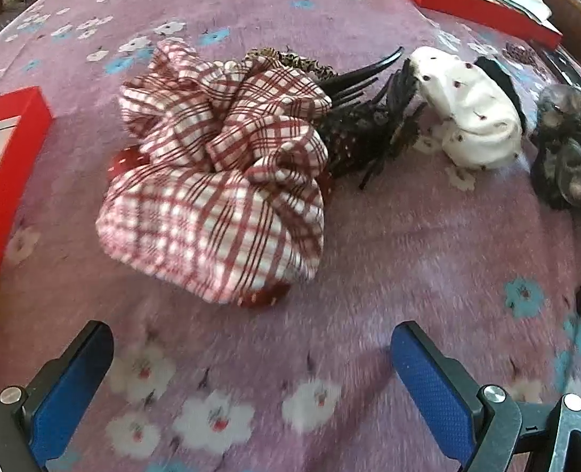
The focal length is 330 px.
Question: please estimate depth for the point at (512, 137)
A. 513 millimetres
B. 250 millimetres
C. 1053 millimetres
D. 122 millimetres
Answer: D.

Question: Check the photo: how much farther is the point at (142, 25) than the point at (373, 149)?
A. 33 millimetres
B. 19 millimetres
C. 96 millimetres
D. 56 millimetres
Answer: C.

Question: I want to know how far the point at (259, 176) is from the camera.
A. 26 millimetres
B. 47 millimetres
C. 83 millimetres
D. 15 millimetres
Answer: C.

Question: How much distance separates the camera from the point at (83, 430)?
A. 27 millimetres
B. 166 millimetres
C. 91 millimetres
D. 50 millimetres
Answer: C.

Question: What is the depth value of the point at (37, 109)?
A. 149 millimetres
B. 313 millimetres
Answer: A.

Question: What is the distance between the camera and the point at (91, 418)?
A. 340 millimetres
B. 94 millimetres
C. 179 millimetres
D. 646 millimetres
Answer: B.

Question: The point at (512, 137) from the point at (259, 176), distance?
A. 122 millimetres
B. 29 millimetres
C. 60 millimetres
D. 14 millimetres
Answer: A.

